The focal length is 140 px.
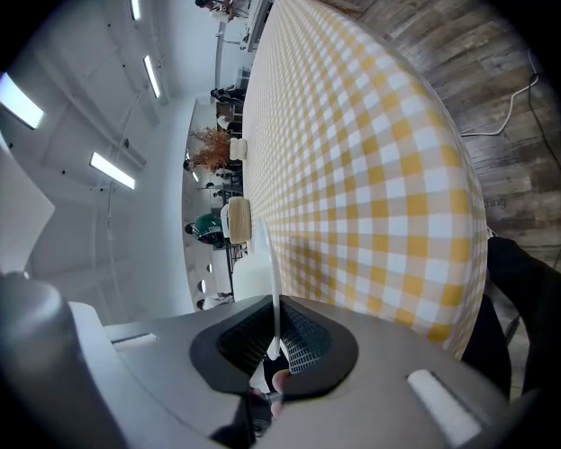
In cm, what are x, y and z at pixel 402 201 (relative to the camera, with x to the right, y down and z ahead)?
(6.0, -1.2, 5.4)

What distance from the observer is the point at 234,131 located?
4.149 meters

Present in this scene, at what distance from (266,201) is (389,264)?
27.5 centimetres

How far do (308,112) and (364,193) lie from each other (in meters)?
0.114

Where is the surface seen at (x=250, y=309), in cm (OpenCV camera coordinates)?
(-2.0, 5.7, 8.2)

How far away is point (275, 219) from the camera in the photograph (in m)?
0.249

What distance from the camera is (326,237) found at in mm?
115

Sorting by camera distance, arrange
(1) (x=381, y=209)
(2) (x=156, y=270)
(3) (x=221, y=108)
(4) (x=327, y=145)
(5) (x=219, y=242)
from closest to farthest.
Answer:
(1) (x=381, y=209)
(4) (x=327, y=145)
(5) (x=219, y=242)
(2) (x=156, y=270)
(3) (x=221, y=108)

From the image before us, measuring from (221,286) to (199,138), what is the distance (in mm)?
5064

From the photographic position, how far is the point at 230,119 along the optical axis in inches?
149.40

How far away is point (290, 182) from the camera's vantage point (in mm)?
178

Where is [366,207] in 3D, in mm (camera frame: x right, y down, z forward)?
(53, -11, 76)

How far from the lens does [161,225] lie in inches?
111.39

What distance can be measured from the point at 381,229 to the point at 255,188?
1.363 feet

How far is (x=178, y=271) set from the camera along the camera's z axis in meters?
2.903

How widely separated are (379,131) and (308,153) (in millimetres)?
81

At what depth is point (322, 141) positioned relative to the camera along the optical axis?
0.354 ft

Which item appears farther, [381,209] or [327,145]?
[327,145]

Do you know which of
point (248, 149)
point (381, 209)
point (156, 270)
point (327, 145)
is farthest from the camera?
point (156, 270)

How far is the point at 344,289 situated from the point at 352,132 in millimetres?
114

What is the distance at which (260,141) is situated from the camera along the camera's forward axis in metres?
0.339

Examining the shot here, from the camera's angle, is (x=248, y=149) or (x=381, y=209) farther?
(x=248, y=149)
